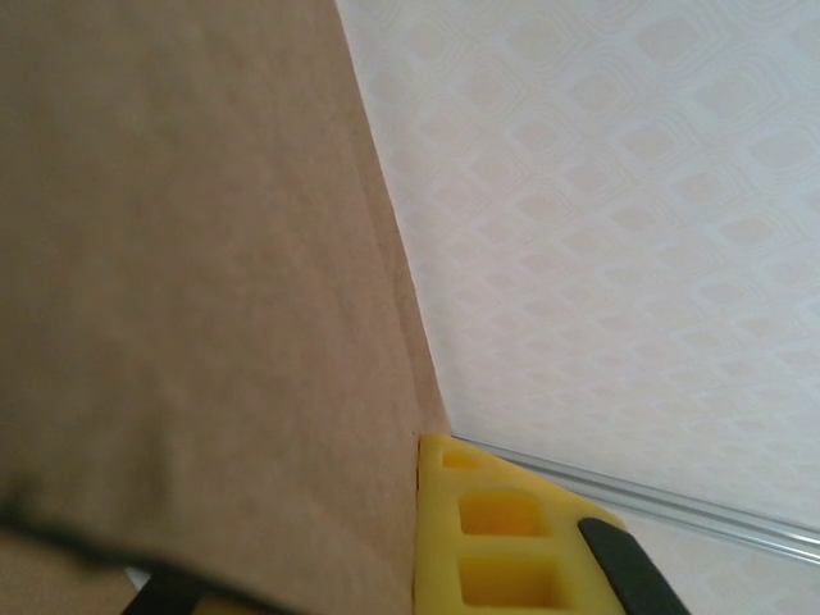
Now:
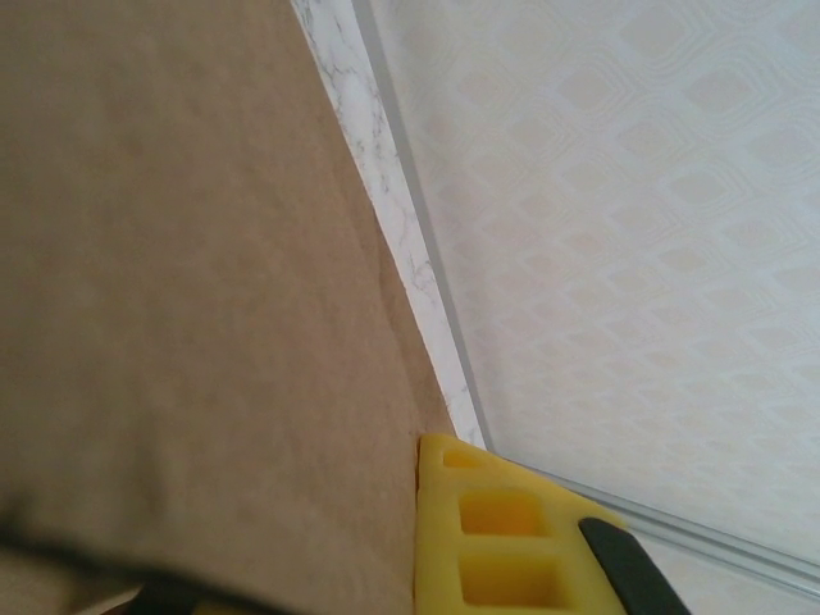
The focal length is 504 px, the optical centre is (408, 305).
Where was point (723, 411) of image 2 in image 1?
[705, 395]
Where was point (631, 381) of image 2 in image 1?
[615, 370]
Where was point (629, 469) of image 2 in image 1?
[612, 457]
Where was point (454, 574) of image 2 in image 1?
on the gripper
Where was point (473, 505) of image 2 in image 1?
on the gripper
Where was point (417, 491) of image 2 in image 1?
on the gripper
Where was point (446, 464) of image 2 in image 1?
on the gripper
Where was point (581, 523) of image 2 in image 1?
on the gripper
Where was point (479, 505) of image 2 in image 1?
on the gripper
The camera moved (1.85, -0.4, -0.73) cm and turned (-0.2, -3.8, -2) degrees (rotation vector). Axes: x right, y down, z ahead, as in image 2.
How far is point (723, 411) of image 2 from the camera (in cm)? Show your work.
Same point in image 1: (705, 395)
Lens distortion: small
With the camera's turn undone = (705, 395) rotated by (0.2, 3.8, 2) degrees = (748, 408)
Disparity in x = 748 − 723 = 25 px
Pixels from centre = 748 − 408 = 340 px
Depth = (focal length × move right − pixels from centre × move ahead) / disparity = (504 × 1.85 − 340 × (-0.73)) / 25 = (932.4 − (-248.2)) / 25 = 1180.6 / 25 = 47.2 cm
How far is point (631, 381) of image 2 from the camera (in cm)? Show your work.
Same point in image 1: (615, 370)
Lens distortion: small
With the camera's turn undone = (615, 370) rotated by (0.2, 3.8, 2) degrees = (653, 378)
Disparity in x = 653 − 631 = 22 px
Pixels from centre = 653 − 408 = 245 px
Depth = (focal length × move right − pixels from centre × move ahead) / disparity = (504 × 1.85 − 245 × (-0.73)) / 22 = (932.4 − (-178.85)) / 22 = 1111.25 / 22 = 50.5 cm
